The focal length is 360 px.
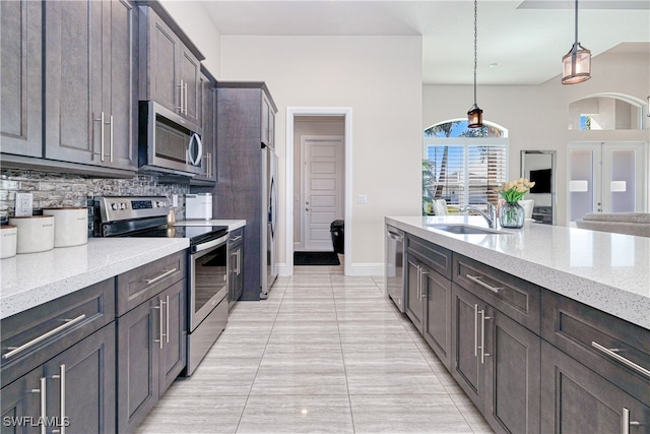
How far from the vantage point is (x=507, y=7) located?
425 cm

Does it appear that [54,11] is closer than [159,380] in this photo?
Yes

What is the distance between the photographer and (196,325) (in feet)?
7.14

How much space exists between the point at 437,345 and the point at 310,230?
17.8ft

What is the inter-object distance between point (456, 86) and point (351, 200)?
4.08 meters

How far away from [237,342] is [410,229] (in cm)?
158

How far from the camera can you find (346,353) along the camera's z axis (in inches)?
97.6

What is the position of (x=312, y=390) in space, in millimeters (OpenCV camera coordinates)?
(-70, 964, 1988)

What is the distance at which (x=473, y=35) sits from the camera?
4.95 m

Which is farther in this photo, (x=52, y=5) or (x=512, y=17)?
(x=512, y=17)

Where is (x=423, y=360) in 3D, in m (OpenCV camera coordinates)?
(0.65, 0.95, 2.37)

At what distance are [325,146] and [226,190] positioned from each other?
402 centimetres

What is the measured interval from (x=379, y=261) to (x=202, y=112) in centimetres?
303

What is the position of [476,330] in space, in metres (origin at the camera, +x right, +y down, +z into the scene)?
(0.70, 0.52, 1.65)

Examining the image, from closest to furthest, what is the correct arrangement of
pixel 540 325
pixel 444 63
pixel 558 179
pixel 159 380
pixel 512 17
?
pixel 540 325
pixel 159 380
pixel 512 17
pixel 444 63
pixel 558 179

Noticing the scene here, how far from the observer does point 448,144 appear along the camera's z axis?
7457mm

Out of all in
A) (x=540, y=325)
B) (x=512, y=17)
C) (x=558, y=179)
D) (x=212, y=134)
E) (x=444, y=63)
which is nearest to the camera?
(x=540, y=325)

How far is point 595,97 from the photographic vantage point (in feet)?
24.7

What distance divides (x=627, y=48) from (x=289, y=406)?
28.6ft

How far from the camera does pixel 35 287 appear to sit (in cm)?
91

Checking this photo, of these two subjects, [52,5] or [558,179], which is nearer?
[52,5]

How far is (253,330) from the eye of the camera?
292 cm

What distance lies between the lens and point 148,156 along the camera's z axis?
84.3 inches
